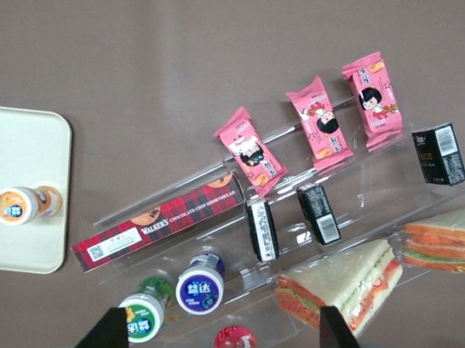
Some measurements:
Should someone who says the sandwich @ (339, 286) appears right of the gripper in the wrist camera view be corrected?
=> no
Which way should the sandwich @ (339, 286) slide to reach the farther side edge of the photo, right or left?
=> left
